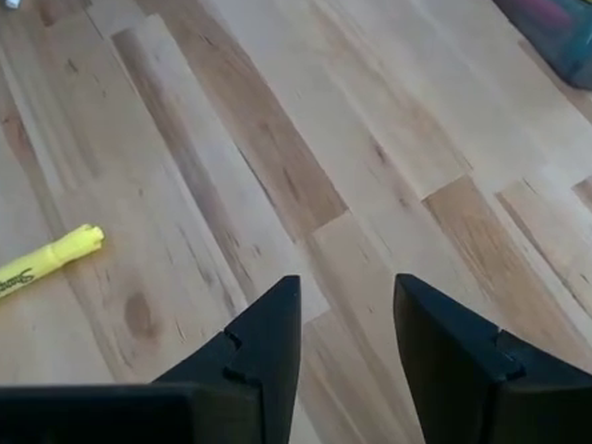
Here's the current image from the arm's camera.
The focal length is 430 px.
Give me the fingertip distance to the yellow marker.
Approximately 263 millimeters.
